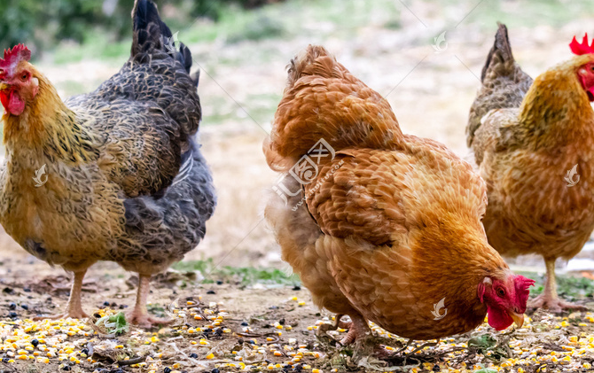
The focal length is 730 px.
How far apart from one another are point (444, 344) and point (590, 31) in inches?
397

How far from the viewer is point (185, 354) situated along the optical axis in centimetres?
411

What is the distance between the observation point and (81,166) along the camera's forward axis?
453cm

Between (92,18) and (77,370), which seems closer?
(77,370)

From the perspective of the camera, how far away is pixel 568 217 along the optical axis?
4802mm

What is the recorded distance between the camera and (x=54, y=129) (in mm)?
4431

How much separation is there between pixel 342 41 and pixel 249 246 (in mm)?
6446

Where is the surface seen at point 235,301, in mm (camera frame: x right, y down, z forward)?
(-441, 826, 5252)

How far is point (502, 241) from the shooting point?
5022 mm

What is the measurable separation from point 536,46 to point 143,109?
860cm

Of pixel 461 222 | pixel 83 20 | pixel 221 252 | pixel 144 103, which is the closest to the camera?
pixel 461 222

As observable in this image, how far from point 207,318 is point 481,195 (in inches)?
75.8

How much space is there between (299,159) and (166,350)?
134 cm

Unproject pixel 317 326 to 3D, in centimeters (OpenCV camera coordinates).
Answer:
(13, 90, 468)

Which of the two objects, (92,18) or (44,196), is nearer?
(44,196)

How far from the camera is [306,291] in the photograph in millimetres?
5643

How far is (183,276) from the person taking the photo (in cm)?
592

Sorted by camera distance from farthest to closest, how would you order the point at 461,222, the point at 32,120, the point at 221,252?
1. the point at 221,252
2. the point at 32,120
3. the point at 461,222

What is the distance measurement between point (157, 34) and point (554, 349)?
364cm

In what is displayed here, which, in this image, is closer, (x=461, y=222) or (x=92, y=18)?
(x=461, y=222)

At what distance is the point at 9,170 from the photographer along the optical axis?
4419 mm

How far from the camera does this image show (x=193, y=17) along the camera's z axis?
16.2 m

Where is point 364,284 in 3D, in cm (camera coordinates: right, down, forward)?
(34, 49, 365)
